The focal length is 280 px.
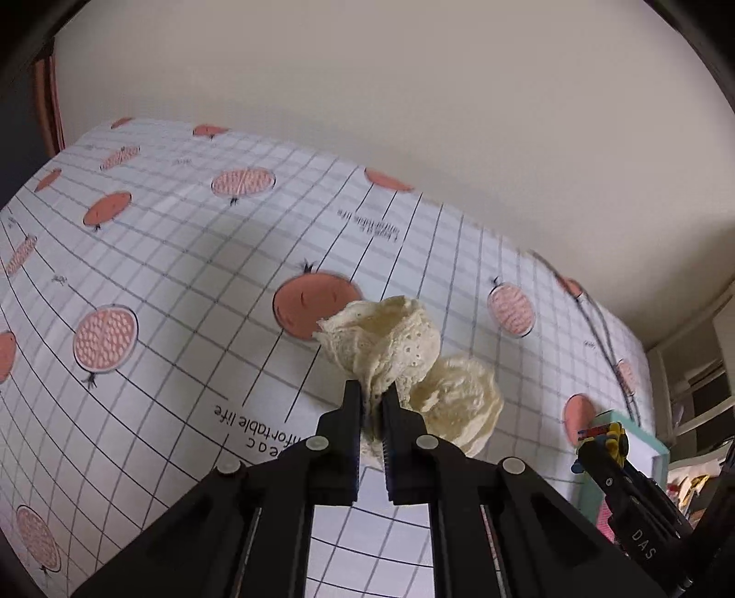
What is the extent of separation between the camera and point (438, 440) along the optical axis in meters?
0.079

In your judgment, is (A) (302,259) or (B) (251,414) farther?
(A) (302,259)

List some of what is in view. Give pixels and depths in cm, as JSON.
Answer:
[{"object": "table", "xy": [183, 285], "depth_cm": 19.3}]

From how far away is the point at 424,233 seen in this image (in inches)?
11.15

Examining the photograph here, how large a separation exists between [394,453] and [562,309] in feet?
1.056

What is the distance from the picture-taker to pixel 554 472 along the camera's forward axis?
17.7cm

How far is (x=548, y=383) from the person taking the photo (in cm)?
22.5

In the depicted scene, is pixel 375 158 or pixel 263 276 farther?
pixel 375 158

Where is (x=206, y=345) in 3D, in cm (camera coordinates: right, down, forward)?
(-11.3, 2.3, 17.5)

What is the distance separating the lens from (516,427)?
194mm

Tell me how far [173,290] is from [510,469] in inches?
9.46

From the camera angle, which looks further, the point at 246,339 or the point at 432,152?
the point at 432,152

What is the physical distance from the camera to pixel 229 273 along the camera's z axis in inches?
8.20

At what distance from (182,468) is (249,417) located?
0.060 m

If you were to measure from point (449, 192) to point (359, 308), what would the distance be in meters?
0.257

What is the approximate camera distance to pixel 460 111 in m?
0.247

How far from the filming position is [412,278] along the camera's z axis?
0.806 ft

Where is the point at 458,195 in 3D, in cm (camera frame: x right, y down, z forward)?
(11.9, -15.1, 33.0)
